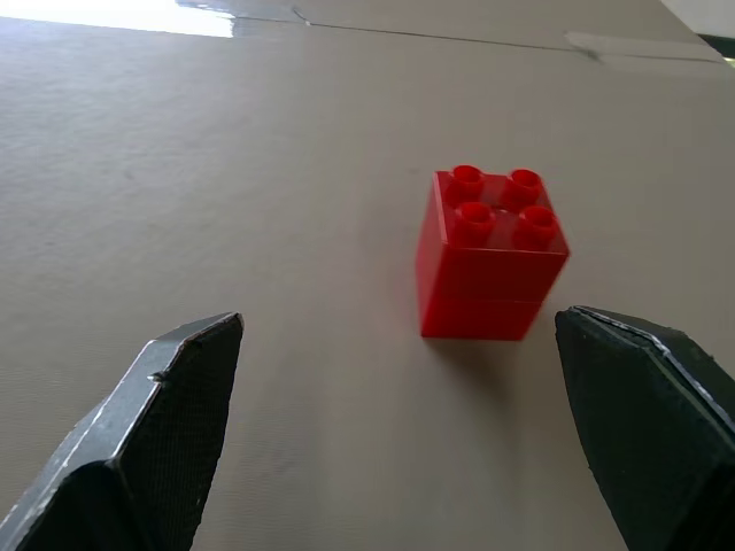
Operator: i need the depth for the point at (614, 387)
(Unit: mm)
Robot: Depth: 77 millimeters.
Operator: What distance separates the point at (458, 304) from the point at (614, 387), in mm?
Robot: Estimated: 56 millimeters.
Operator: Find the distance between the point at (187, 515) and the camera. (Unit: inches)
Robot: 2.8 inches from the camera.
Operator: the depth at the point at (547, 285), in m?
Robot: Around 0.124 meters.
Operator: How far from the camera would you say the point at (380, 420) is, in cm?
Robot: Estimated at 12.1 centimeters.
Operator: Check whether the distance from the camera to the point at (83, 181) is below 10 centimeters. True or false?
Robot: False
